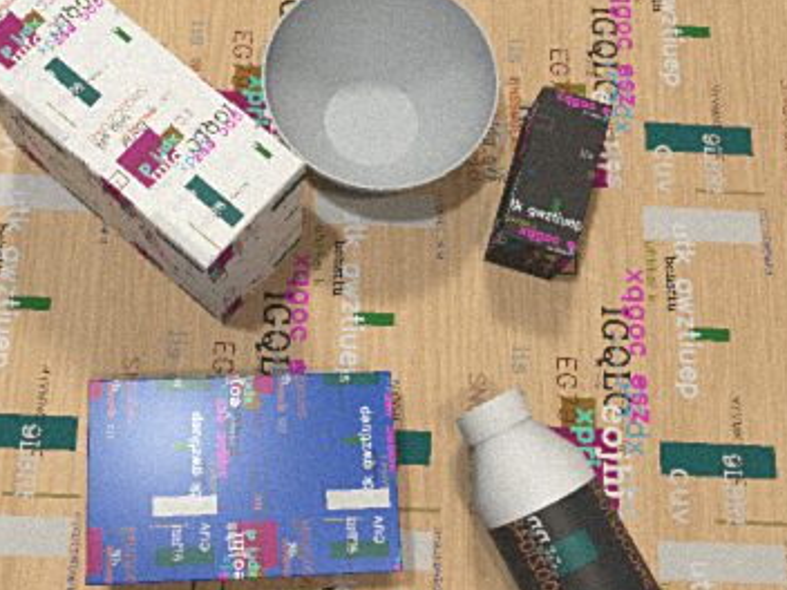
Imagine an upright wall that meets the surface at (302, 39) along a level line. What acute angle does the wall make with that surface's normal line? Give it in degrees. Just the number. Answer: 59
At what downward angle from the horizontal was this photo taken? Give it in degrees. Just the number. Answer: 73
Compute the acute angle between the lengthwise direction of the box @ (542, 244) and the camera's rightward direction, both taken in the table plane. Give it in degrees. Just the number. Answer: 74
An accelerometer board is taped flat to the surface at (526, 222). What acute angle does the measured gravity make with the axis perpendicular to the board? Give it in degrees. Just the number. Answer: 0
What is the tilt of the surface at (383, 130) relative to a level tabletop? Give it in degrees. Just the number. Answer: 0
